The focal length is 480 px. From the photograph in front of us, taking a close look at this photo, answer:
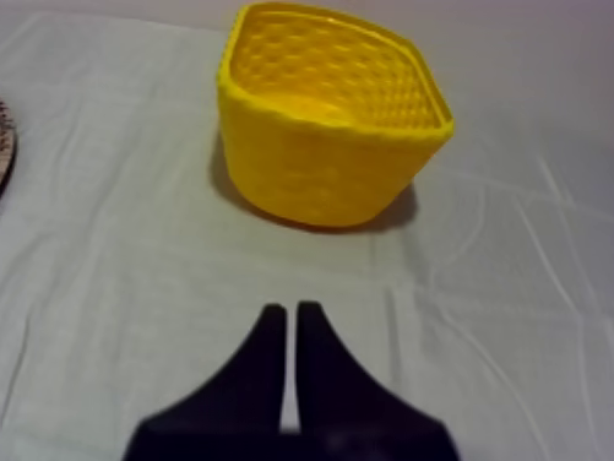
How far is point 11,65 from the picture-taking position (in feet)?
1.456

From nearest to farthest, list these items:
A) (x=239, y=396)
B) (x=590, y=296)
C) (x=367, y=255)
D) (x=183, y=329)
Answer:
1. (x=239, y=396)
2. (x=183, y=329)
3. (x=367, y=255)
4. (x=590, y=296)

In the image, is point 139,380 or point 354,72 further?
point 354,72

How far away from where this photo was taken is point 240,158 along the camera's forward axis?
33.6 centimetres

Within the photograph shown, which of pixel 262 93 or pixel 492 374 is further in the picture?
pixel 262 93

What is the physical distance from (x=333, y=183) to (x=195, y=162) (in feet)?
0.442

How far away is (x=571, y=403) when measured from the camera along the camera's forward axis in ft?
1.018

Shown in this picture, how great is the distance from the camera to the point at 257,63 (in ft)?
1.497

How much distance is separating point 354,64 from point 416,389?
1.077 ft

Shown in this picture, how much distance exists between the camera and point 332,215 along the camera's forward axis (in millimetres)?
361

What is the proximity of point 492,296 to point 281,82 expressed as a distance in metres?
0.298

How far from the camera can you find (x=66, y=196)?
33.7 cm

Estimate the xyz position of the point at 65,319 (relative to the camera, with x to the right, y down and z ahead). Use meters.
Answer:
(-0.152, 0.056, 0.269)

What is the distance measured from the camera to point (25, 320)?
0.852 feet

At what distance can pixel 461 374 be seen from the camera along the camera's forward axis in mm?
310

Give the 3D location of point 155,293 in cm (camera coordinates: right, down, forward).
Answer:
(-10.0, 4.1, 30.0)

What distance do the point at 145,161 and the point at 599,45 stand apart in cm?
63.3

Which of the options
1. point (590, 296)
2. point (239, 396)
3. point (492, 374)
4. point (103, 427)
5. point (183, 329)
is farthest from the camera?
point (590, 296)

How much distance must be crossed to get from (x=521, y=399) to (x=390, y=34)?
36.0 centimetres

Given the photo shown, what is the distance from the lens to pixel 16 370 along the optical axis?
0.773 feet

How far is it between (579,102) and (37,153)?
2.358ft

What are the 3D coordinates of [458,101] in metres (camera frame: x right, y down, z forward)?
(0.206, -0.176, 0.607)
